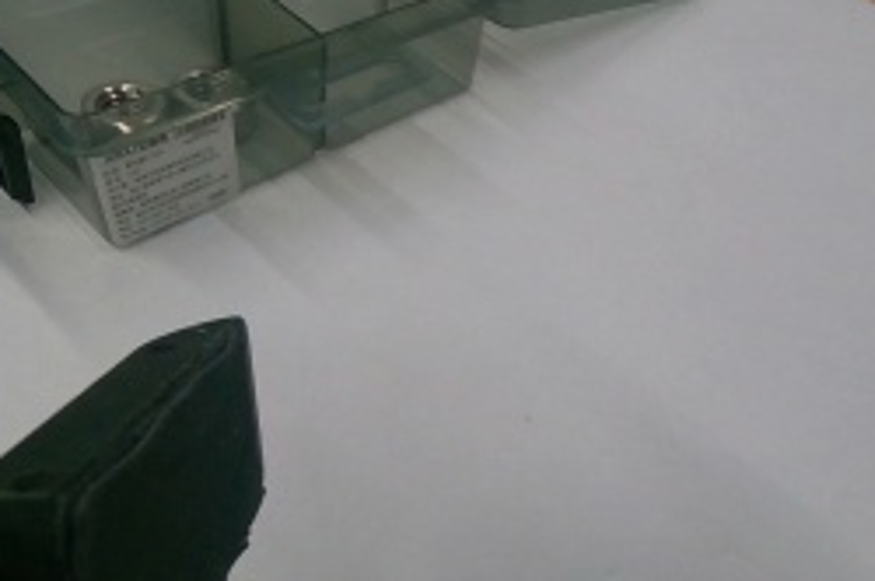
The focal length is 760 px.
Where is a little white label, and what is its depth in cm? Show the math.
Location: (173, 176)
Edges: (102, 204), (236, 154)
Size in pixels = √((236 − 102)² + (204 − 154)²) = 143 px
Actual size ≈ 3.4 cm
Distance = focal length × actual size / size in pixels = 760 × 3.4 / 143 = 18.1 cm
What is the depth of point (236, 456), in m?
0.08
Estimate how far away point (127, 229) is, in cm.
18.3
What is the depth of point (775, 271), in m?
0.23
